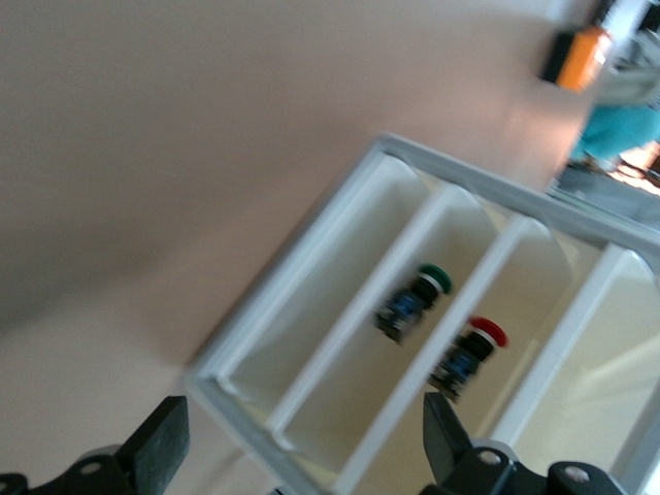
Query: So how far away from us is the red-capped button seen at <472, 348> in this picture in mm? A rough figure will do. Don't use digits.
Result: Three hundred sixty-three millimetres
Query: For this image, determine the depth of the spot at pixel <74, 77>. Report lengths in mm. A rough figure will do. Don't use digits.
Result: One hundred seventy-three millimetres
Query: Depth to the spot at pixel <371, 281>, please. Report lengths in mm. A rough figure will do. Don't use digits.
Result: Three hundred twenty-one millimetres
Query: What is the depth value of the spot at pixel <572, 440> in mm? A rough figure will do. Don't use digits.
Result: Three hundred fifty-six millimetres
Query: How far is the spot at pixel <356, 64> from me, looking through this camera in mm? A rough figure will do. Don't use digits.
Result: Three hundred nine millimetres
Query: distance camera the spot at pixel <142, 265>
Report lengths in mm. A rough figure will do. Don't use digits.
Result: Two hundred fifty-two millimetres
